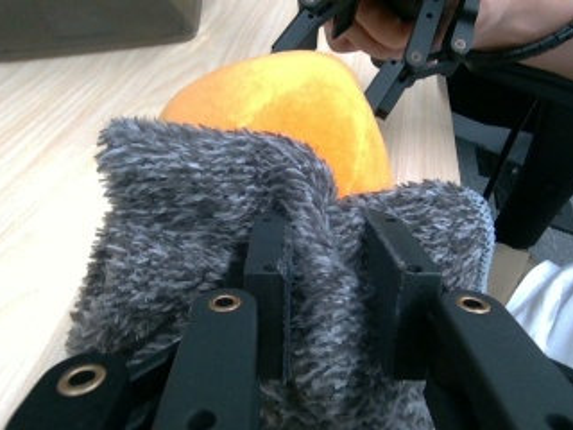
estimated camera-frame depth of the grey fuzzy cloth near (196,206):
3.5 inches
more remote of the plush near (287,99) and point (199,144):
The plush near (287,99)
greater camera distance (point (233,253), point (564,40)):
Point (564,40)
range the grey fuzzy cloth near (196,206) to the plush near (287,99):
2.6 inches
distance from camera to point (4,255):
7.8 inches
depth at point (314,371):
3.1 inches
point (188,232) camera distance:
3.6 inches
